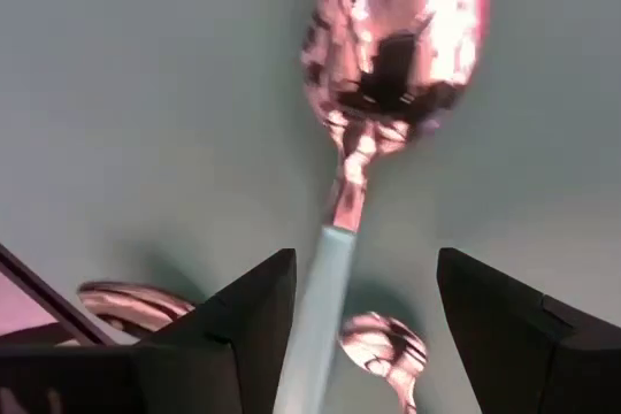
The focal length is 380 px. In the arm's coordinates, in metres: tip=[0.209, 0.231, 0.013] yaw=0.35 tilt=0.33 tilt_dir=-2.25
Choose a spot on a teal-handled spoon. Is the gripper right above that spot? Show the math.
Teal-handled spoon: at (343, 197)
Where the gripper would land: (386, 238)
Error right in the image ~ -0.013 m
Error up in the image ~ 0.017 m
Image right, in the arm's axes = (cos(yaw), sin(yaw)) = (cos(0.35), sin(0.35)) = (0.939, 0.343)
Image up, in the arm's axes = (-sin(yaw), cos(yaw)) = (-0.343, 0.939)
Move = error right * image right + error up * image up = -0.013 * (0.939, 0.343) + 0.017 * (-0.343, 0.939) = (-0.018, 0.012) m
Target = tip + move = (0.209, 0.231) + (-0.018, 0.012) = (0.191, 0.243) m
Distance to move = sqrt((-0.018)**2 + 0.012**2) = 0.022 m
Lined up (within 0.02 m)? 0.022 >= 0.02, so no
